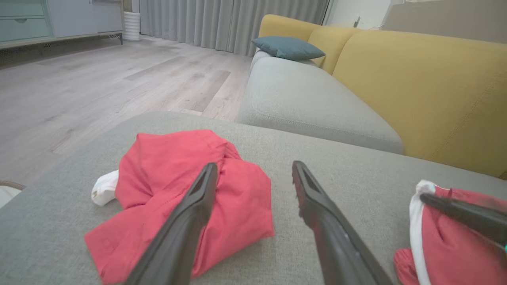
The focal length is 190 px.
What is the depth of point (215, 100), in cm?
145.8
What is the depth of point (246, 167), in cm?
20.7
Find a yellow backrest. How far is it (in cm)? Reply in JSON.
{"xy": [428, 78], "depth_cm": 63.2}
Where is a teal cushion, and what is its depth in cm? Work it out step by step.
Position in the image: (291, 48)
Edge pixels: (252, 40), (325, 55)
Size in pixels = √((325 − 252)² + (55 − 40)²) = 75 px
Real size ≈ 64.5 cm
Distance from the camera = focal length × real size ÷ size in pixels = 190 × 64.5 ÷ 75 = 163.4 cm
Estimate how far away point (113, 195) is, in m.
0.203
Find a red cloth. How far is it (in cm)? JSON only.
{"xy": [164, 160], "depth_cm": 20.3}
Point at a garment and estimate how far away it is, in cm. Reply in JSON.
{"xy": [453, 257], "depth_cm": 15.5}
